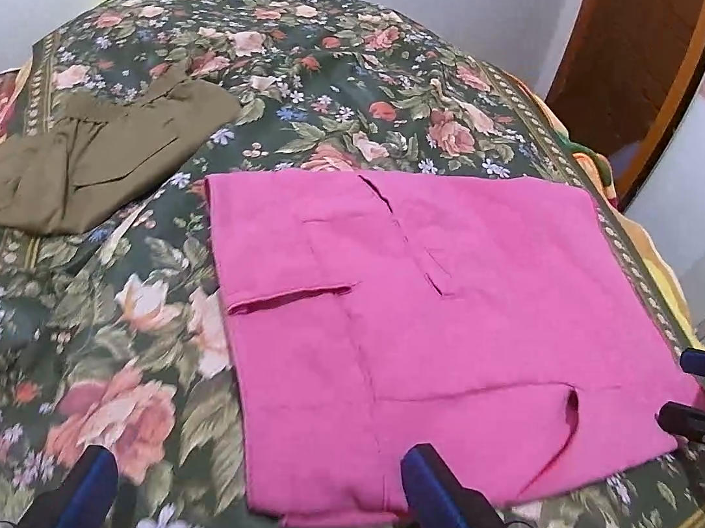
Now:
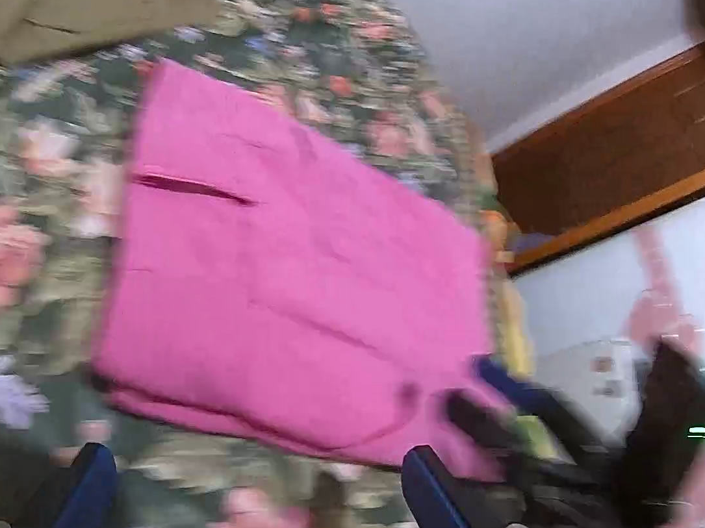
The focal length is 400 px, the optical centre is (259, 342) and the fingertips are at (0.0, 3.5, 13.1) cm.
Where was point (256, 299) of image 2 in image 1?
[382, 394]
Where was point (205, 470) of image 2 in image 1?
out of view
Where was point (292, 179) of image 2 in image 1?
[375, 237]
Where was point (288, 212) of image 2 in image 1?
[383, 276]
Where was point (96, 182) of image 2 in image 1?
[198, 319]
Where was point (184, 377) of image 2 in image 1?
[338, 491]
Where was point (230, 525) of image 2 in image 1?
out of view
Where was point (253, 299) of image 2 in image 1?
[378, 395]
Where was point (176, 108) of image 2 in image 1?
[236, 222]
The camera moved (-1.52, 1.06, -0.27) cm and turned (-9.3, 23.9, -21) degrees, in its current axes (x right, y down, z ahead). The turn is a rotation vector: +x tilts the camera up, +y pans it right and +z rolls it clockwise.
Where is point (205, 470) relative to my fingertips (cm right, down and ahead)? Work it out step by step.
Same point in image 1: out of view, so can't triangulate
Depth by eye ≈ 12.3 cm
Right of the camera ≈ -1.7 cm
Down from the camera ≈ 4.1 cm
Offset = (right, down, depth) − fingertips = (-1.7, 4.1, 12.3) − (0.0, 3.5, 13.1) = (-1.7, 0.6, -0.8) cm
Would the fingertips close on that exact spot? yes
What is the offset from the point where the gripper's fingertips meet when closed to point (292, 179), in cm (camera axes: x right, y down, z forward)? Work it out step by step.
Same point in image 1: (375, 237)
Lens distortion: too large to triangulate
Depth by eye ≈ 20.0 cm
Right of the camera ≈ 1.8 cm
Down from the camera ≈ -8.7 cm
Offset = (right, down, depth) − fingertips = (1.8, -8.7, 20.0) − (0.0, 3.5, 13.1) = (1.8, -12.2, 6.9) cm
Would the fingertips close on that exact spot? no
